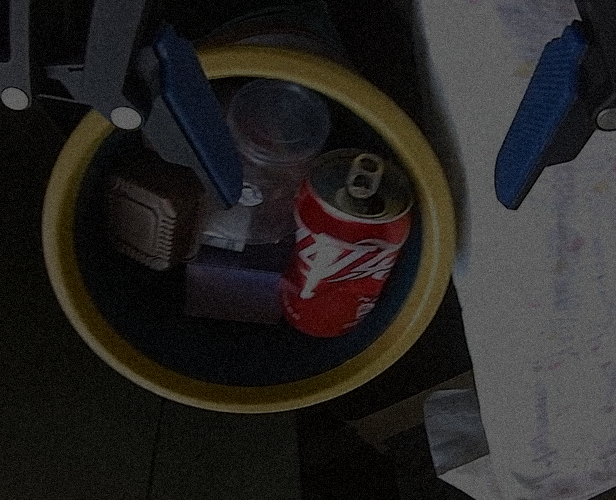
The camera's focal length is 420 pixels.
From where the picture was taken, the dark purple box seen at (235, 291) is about 300 mm away.
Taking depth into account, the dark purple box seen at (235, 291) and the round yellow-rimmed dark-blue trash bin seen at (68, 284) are 122 mm apart.
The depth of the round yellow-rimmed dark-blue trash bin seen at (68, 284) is 218 mm.
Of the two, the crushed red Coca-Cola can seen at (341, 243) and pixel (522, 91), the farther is the crushed red Coca-Cola can seen at (341, 243).
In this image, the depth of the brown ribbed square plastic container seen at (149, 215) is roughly 229 mm.
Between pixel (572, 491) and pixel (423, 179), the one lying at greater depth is pixel (572, 491).
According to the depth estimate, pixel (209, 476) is 606 mm from the camera.
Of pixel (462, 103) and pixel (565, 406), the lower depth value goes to pixel (462, 103).
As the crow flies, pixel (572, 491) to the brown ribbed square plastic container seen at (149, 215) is 422 mm.
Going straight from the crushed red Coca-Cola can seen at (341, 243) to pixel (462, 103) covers 87 mm.
